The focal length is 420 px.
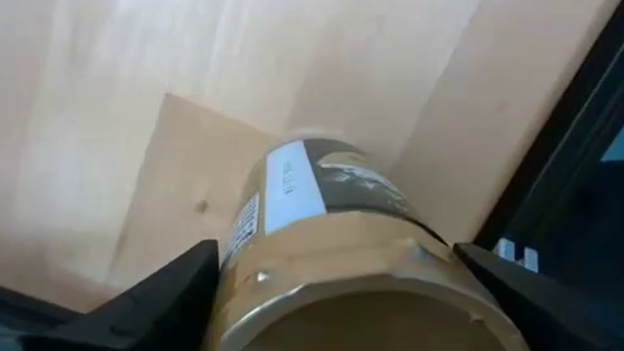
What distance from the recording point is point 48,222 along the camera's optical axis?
0.551 ft

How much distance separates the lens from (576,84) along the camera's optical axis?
0.169 m

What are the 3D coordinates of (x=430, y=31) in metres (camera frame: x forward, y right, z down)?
(0.160, 0.044, -0.054)

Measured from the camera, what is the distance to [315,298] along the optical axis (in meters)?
0.062

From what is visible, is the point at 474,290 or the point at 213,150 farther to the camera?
the point at 213,150

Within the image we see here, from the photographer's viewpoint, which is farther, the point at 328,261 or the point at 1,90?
the point at 1,90

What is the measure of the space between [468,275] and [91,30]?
14.8 cm

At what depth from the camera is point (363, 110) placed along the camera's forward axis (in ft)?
0.546

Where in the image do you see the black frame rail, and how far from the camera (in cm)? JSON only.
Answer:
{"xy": [569, 173], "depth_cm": 17.6}

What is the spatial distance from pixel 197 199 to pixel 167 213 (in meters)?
0.014

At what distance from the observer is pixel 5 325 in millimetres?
160

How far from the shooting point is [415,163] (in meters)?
0.175

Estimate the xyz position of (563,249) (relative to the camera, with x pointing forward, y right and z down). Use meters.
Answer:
(0.190, 0.111, 0.033)

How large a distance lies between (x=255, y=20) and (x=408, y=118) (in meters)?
0.070

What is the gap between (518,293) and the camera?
0.078m

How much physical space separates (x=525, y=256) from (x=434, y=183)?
53mm

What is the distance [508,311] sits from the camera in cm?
8.2

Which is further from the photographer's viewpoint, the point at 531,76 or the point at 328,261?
the point at 531,76

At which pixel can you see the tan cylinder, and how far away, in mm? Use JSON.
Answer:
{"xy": [354, 289], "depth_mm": 63}
